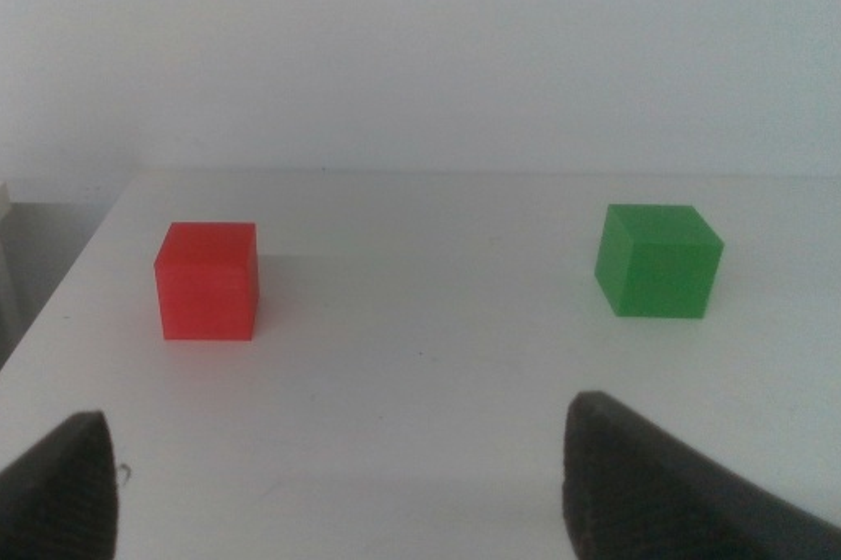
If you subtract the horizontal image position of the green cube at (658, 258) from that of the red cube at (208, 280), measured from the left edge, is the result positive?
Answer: no
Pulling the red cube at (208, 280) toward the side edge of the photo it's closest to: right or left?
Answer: left
